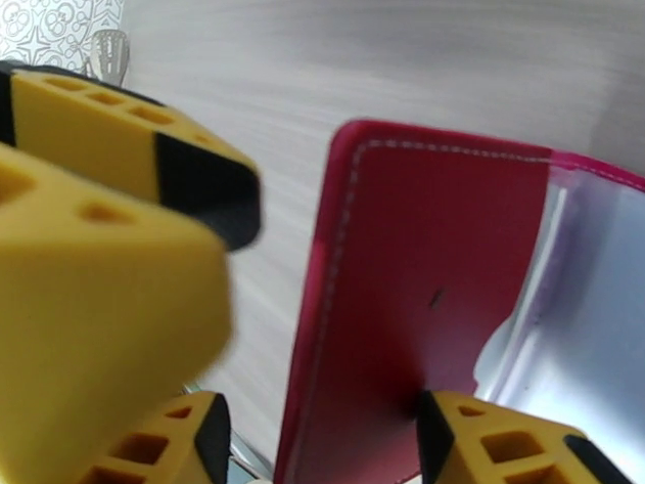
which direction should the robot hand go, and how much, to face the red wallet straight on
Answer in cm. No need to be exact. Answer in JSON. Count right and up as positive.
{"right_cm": 6, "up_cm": 1}
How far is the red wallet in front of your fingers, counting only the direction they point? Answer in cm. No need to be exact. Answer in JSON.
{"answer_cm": 3}
